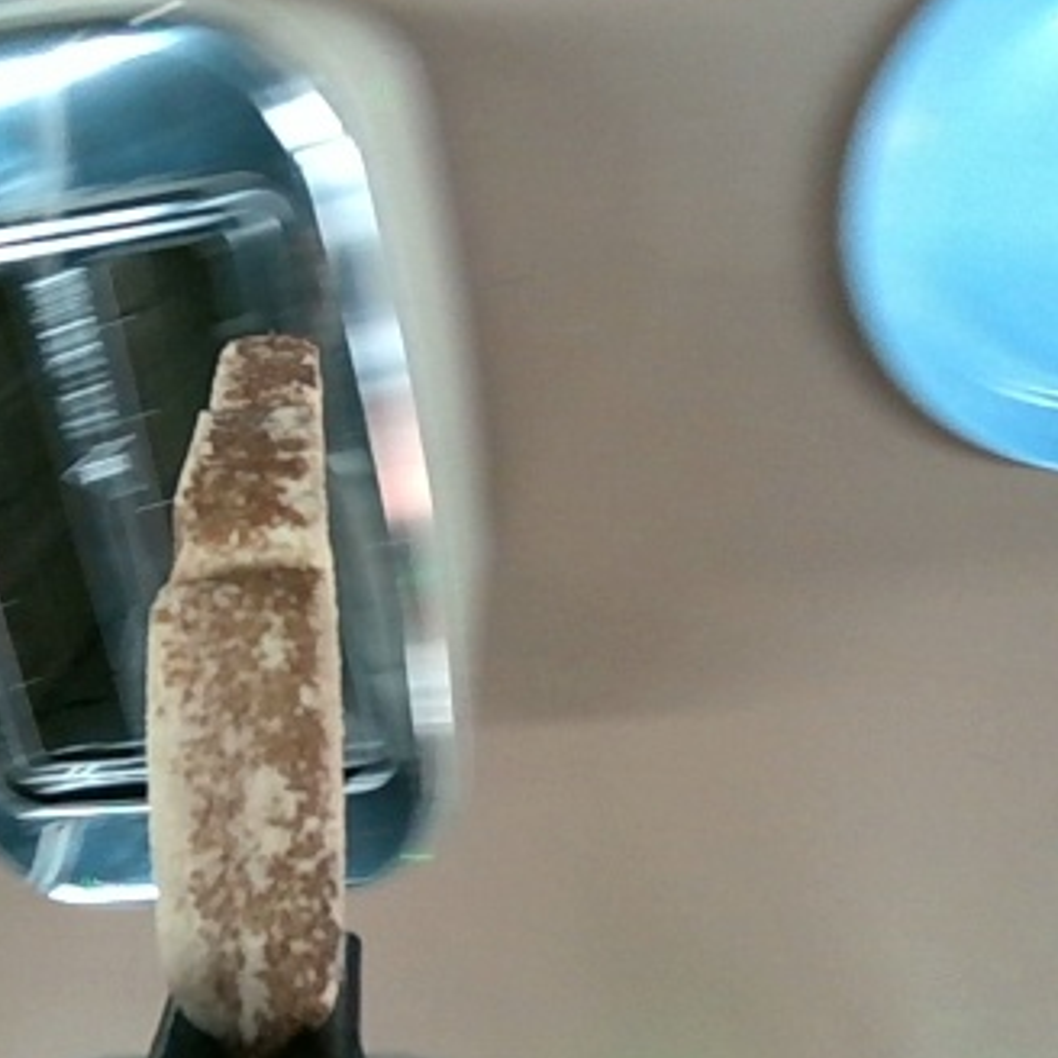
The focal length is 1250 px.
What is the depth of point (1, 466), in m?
0.33
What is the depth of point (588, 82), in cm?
43.4
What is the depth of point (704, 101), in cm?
43.1
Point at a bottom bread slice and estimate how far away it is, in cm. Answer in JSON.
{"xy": [246, 662], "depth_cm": 13.0}
